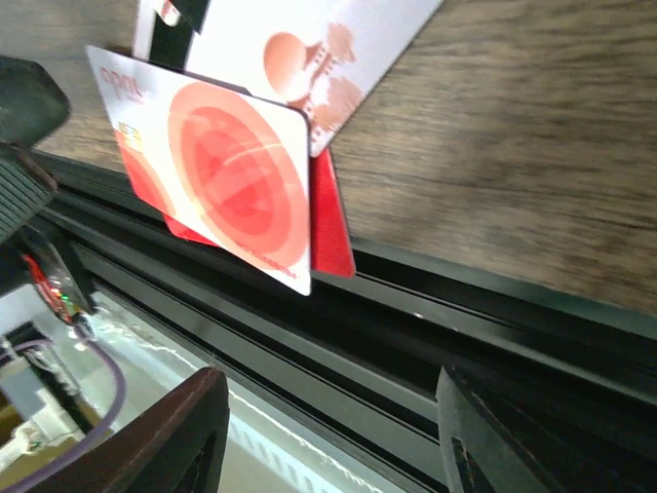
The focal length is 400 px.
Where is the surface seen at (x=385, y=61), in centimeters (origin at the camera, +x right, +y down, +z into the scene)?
(1.0, -3.1, 6.7)

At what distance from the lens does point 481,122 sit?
0.063 meters

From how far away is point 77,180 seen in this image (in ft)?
0.667

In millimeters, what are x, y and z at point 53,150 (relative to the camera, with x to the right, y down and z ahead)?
(-129, -45, 187)

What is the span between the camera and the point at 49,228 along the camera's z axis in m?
0.247

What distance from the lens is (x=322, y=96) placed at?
0.256 ft

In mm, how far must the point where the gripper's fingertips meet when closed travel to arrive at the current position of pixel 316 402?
59

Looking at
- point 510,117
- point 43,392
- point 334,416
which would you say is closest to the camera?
point 510,117

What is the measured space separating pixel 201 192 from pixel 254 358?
0.076m

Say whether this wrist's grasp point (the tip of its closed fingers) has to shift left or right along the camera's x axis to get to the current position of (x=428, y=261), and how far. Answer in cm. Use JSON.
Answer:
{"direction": "right", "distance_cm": 2.3}

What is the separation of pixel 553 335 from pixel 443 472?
6.1cm

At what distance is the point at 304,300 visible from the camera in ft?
0.445

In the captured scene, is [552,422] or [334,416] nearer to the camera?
[552,422]

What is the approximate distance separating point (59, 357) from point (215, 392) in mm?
740

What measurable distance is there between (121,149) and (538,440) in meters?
0.147

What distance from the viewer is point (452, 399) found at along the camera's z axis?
8.5 cm

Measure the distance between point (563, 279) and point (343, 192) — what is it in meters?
0.046

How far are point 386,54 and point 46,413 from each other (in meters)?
1.357

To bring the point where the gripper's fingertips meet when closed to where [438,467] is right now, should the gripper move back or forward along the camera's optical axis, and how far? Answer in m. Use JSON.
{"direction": "forward", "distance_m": 0.025}

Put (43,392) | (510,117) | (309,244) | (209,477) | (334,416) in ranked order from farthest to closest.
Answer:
(43,392)
(334,416)
(309,244)
(209,477)
(510,117)

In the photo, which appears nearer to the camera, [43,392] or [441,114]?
[441,114]

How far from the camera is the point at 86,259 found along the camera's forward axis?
0.246 metres

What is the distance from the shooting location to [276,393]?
171mm

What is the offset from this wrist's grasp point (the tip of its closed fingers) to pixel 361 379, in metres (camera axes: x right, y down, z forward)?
(0.009, 0.006, 0.027)

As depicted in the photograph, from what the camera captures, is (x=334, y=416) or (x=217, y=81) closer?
(x=217, y=81)

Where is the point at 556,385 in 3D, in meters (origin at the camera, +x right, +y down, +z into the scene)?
(0.055, 0.033, 0.095)

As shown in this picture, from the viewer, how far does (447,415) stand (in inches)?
3.52
